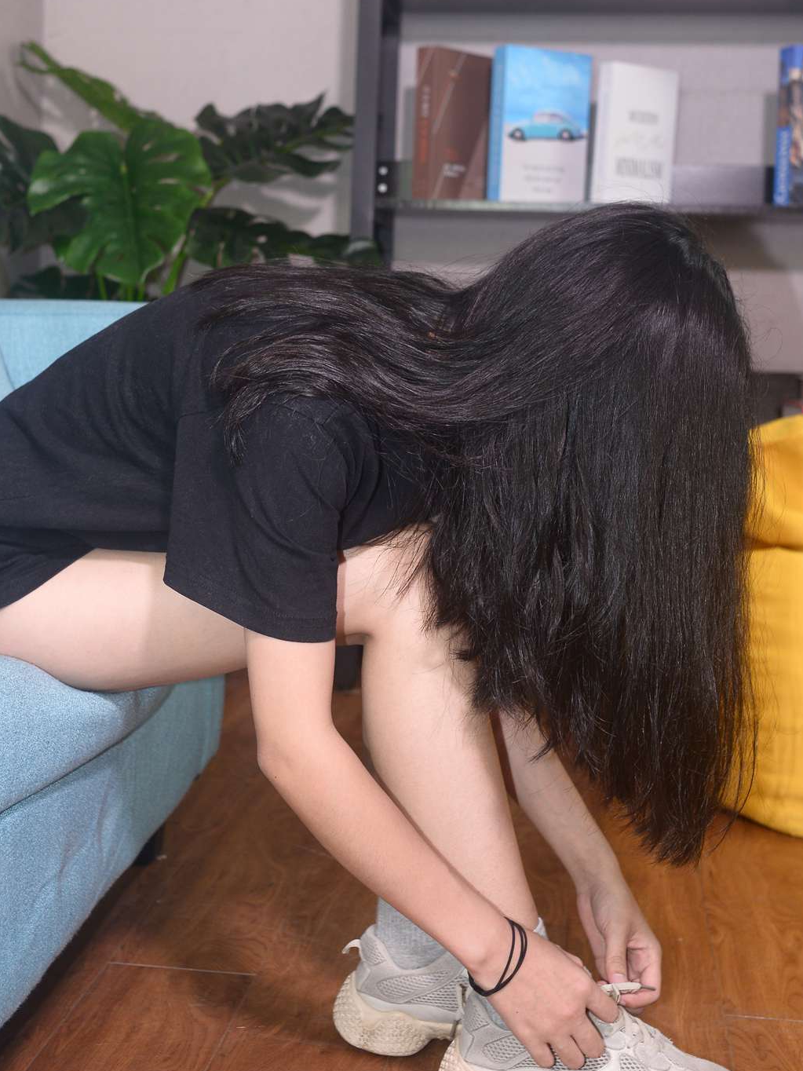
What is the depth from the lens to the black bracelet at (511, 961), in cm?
136.5
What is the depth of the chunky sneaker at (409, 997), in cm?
156.4
